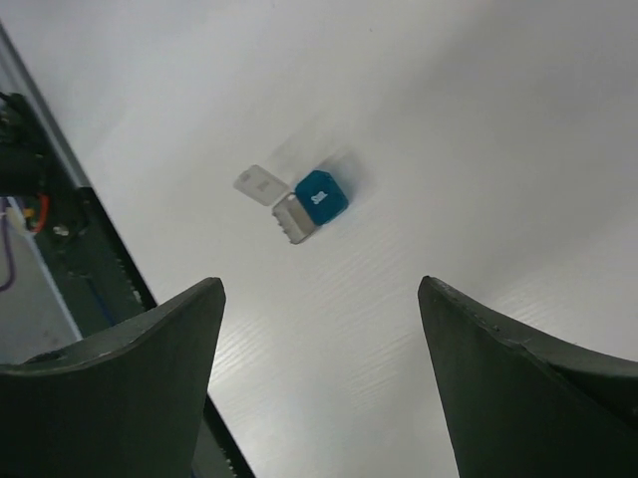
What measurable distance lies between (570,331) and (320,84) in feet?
0.874

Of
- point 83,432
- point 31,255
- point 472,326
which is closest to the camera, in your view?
point 83,432

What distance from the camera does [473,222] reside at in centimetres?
28.7

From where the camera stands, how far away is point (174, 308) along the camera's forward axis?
4.27 inches

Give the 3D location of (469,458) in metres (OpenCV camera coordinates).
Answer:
(0.038, 0.057, 0.102)

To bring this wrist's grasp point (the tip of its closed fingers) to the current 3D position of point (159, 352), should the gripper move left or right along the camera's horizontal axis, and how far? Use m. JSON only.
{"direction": "left", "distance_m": 0.038}

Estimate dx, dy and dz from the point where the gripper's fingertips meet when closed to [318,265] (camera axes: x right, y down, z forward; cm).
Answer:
(-0.3, 0.4, 19.3)

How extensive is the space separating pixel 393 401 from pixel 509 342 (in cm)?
26.7

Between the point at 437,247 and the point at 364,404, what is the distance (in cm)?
15.2

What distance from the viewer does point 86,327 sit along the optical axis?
0.479m

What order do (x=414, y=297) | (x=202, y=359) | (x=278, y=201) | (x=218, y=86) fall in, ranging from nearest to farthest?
(x=202, y=359) < (x=414, y=297) < (x=278, y=201) < (x=218, y=86)

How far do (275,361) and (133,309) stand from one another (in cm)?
18.9

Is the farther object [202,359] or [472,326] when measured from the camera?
[202,359]

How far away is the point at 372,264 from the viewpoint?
0.322 m

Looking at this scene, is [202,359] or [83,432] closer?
[83,432]

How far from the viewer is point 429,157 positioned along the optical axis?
295mm

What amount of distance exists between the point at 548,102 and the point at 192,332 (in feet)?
0.878

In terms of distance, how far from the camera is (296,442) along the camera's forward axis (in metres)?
0.372

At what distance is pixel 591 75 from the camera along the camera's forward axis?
24.8cm

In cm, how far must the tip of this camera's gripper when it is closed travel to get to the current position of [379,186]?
18.0

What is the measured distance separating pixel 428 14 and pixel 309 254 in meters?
0.209

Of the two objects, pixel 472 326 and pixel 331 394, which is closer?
pixel 472 326

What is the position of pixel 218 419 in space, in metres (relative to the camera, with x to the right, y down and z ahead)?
(-0.112, 0.191, 0.415)

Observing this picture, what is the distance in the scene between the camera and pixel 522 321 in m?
0.279

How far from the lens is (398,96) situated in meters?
0.299

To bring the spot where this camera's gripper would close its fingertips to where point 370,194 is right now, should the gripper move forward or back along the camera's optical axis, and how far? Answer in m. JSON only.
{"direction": "forward", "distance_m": 0.167}

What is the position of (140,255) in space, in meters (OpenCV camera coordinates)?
(-0.205, 0.015, 0.433)
